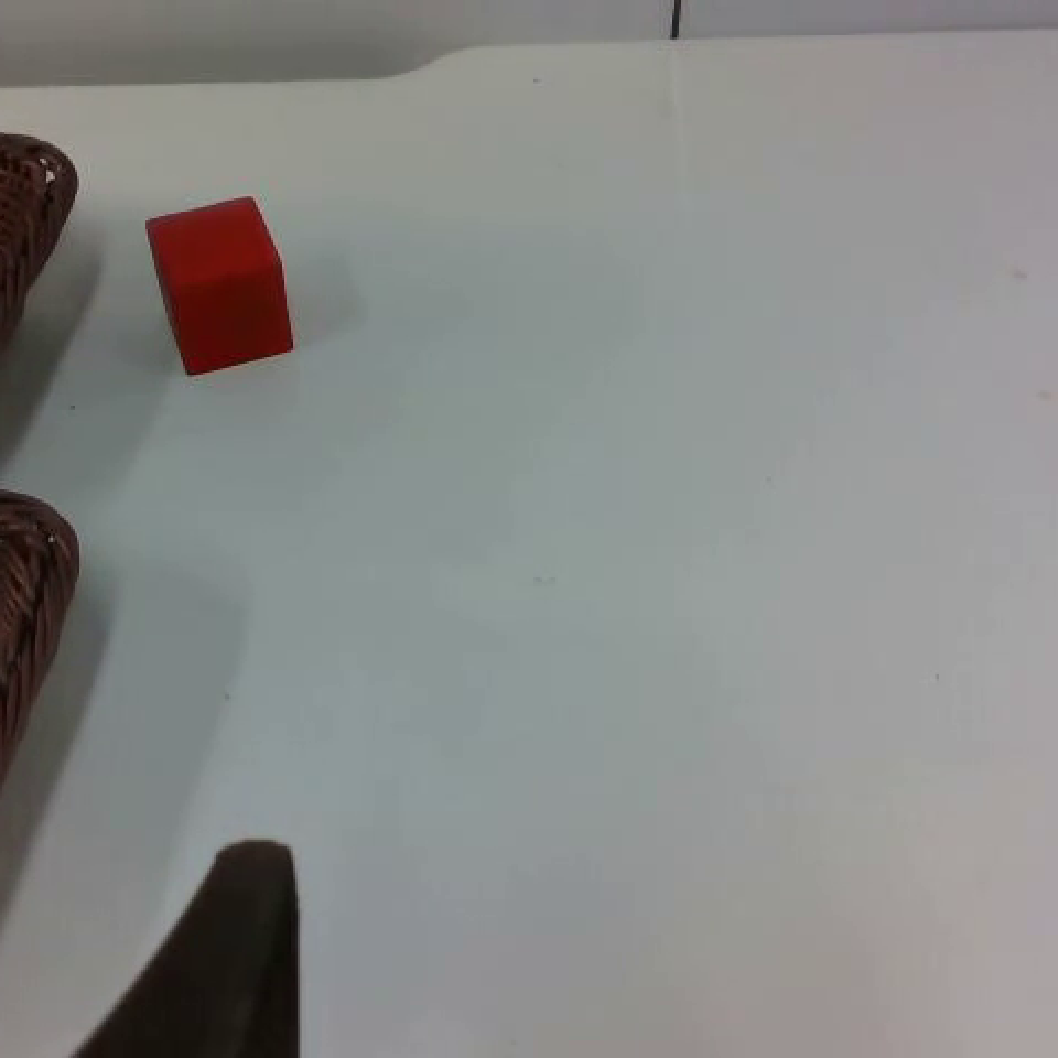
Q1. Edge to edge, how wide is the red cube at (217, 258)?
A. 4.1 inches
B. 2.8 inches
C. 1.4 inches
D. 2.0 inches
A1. D.

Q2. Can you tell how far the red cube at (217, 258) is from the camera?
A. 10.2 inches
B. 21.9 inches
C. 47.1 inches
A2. B.

